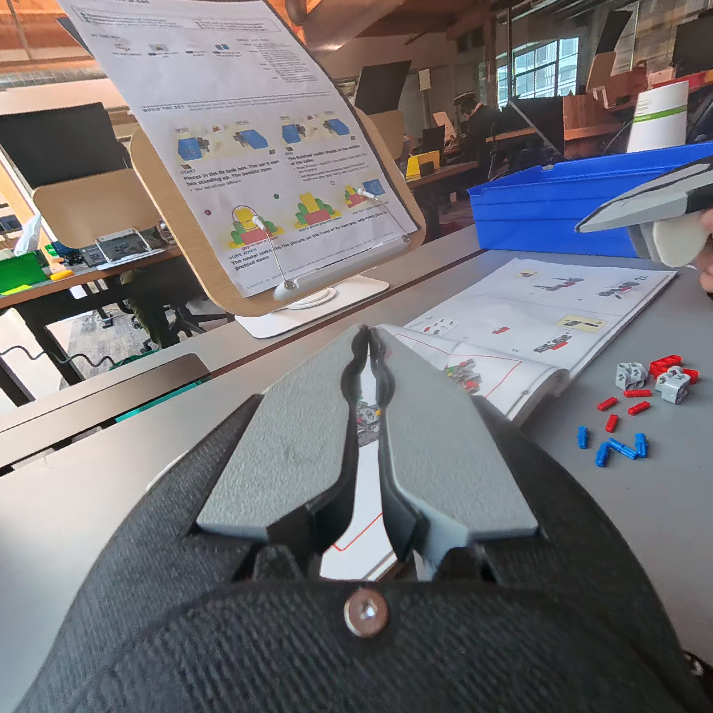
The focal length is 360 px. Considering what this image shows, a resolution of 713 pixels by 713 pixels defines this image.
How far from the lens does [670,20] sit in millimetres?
4878

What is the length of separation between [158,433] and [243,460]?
0.31 meters

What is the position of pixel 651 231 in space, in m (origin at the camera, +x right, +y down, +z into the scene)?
(0.225, -0.094, 0.266)

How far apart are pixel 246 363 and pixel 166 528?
15.41 inches

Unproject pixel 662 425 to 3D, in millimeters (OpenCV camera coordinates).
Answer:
(190, 43, 214)

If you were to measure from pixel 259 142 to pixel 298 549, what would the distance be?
1.633ft

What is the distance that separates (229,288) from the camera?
0.39m

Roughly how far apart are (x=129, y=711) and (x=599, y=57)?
13.171ft

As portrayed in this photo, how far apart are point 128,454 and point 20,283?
146.9 cm

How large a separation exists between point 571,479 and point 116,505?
30.3cm

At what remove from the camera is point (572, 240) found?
0.50 meters

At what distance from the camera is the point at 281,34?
0.54m

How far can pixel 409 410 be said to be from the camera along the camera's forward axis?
0.295ft

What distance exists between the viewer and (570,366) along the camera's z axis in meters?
0.28

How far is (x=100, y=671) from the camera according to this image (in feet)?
0.16

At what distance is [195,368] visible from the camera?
0.45m

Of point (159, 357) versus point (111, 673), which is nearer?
point (111, 673)

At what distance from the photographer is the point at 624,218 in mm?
252

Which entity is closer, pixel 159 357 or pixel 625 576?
pixel 625 576

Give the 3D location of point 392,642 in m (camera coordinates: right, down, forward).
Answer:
(0.005, 0.038, 0.046)
